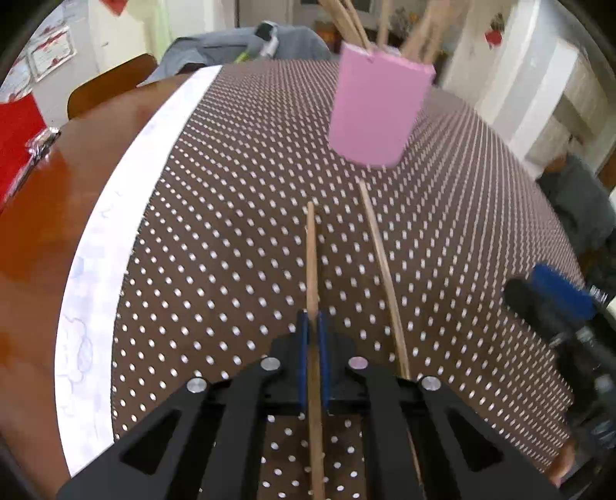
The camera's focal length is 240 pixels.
The surface at x=226, y=182 is how far from the camera? (Unit: centimeters)
I'd estimate 18.0 centimeters.
How far from the surface at x=263, y=344 is the dotted brown tablecloth at x=239, y=215? (Unit: centimeters)
Estimated: 9.1 centimeters.
Distance from camera to the surface at x=380, y=201 minus distance to the surface at x=263, y=344: what is it? (Unit: centimeters)
5.9 centimeters farther.
How far back from the lens is the dotted brown tablecloth at x=239, y=215? (Unit: centimeters)
Approximately 16.3 centimeters.
For the pink cup at x=375, y=115 and the surface at x=430, y=362, how much farther from the camera is the first? (Unit: centimeters)
Close to 3.6 centimeters.
depth of the white strip at x=127, y=215
(Unit: centimeters)
Roughly 15.5 centimeters from the viewpoint.
